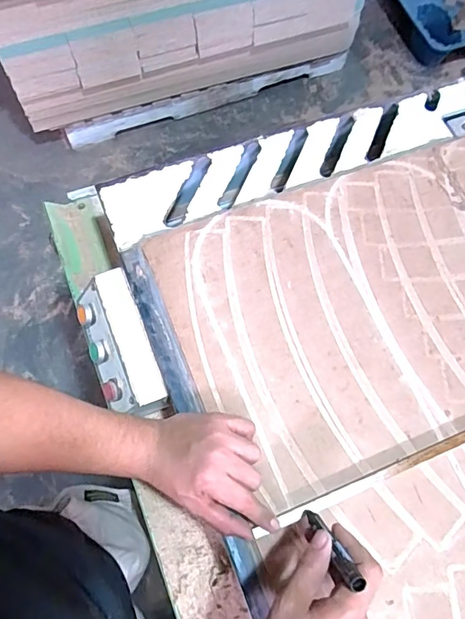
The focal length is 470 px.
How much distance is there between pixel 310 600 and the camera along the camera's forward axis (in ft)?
1.301

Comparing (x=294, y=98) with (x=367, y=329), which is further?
(x=294, y=98)

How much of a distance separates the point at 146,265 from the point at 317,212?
0.805 feet

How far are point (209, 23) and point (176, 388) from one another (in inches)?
52.58

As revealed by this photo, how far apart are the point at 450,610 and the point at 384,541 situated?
0.089 m

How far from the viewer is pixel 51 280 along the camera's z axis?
150.1 centimetres

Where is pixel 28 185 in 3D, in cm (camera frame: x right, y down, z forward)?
(-71.6, -43.8, 166.8)

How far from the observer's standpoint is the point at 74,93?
150.5 cm

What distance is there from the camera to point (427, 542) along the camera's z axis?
51.5 centimetres

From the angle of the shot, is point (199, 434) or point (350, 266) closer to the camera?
point (199, 434)

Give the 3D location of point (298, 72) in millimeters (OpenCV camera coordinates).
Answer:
(257, -920, 1840)

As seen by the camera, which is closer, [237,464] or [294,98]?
[237,464]

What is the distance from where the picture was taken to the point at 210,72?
5.412ft

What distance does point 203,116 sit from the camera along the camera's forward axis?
5.951 ft

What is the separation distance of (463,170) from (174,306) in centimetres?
46.7

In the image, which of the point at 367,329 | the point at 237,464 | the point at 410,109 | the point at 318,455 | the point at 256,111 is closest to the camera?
the point at 237,464

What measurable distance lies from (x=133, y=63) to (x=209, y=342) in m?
1.244

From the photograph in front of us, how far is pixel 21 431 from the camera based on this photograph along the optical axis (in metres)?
0.399

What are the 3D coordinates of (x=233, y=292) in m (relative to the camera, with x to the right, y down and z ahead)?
(0.001, -0.022, 0.609)

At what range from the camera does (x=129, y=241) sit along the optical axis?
64.1 centimetres

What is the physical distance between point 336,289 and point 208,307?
169 mm

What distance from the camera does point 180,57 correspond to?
5.038ft

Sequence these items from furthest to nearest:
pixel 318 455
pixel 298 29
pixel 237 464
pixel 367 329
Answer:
pixel 298 29
pixel 367 329
pixel 318 455
pixel 237 464
